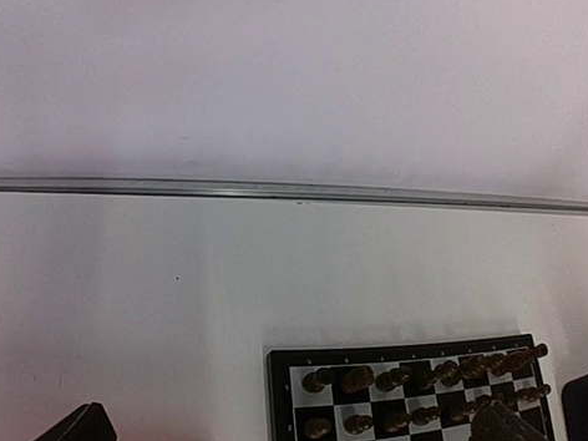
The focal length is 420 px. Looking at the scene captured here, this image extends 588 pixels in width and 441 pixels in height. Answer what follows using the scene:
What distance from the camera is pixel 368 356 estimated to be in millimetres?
338

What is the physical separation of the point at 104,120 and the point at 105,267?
12.7 cm

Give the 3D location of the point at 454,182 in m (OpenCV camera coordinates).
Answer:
(0.199, -0.047, 0.501)

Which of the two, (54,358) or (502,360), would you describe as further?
(502,360)

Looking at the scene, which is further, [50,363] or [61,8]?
[50,363]

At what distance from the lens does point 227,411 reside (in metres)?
0.300

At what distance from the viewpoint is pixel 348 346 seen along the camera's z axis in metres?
0.355

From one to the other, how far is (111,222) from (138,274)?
0.059 meters

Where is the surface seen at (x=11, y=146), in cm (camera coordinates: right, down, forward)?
(-26.7, -7.0, 33.6)

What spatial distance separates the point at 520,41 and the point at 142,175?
15.09 inches

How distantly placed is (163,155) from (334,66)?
0.179m

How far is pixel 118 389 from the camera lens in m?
0.286

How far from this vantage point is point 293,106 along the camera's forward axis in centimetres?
36.3

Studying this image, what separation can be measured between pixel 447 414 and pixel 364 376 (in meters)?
0.102

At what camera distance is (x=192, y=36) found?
0.286m

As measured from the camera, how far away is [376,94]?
36.2cm

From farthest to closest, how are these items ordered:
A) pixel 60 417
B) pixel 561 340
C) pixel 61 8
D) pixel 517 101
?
pixel 561 340 > pixel 517 101 > pixel 60 417 > pixel 61 8

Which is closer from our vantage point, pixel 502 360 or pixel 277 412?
pixel 277 412

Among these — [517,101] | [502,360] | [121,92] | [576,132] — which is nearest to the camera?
[121,92]

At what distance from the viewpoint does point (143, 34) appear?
10.83 inches

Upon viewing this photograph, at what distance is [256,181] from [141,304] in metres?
0.180

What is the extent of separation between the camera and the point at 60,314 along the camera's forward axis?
30.3 cm

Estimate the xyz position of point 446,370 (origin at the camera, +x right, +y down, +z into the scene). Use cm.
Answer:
(12.3, 12.1, 31.3)
